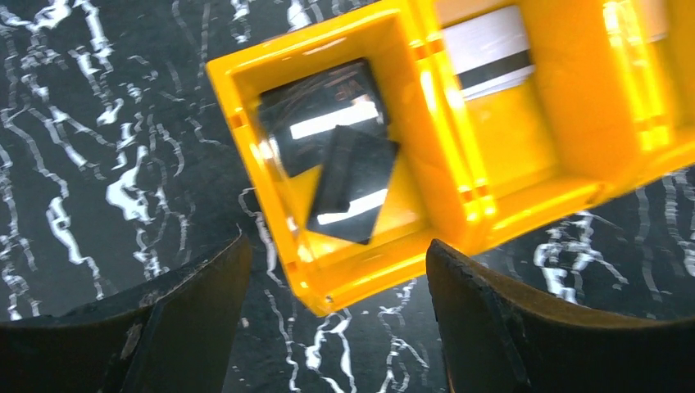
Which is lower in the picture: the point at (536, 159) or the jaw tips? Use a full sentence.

The jaw tips are lower in the picture.

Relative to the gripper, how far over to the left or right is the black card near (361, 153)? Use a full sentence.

The arm's lateral step to align the jaws with the black card near (361, 153) is 18 mm to the right.

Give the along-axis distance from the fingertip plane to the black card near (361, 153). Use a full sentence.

The remaining forward travel before the fingers are even with the black card near (361, 153) is 121 mm.

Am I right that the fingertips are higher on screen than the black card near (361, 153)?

No.

